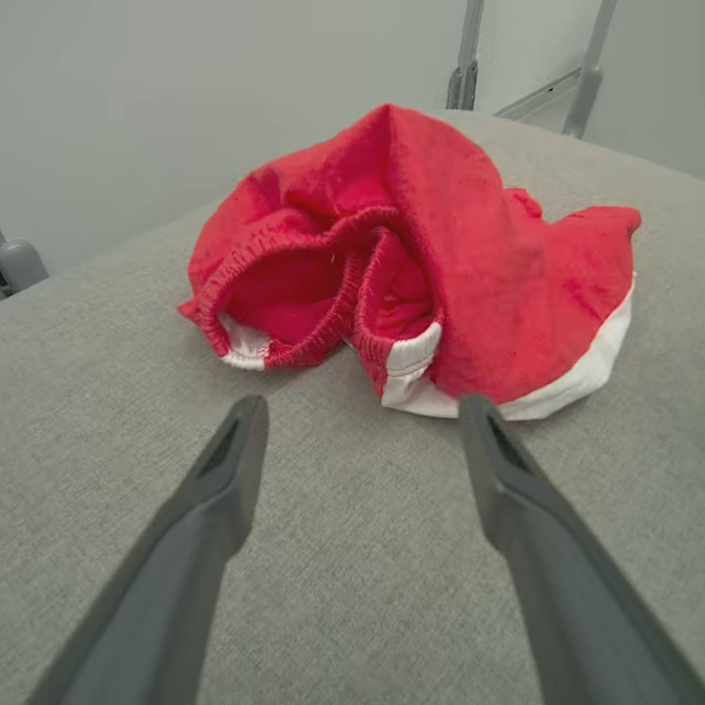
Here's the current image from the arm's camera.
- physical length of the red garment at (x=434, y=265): 224 millimetres.
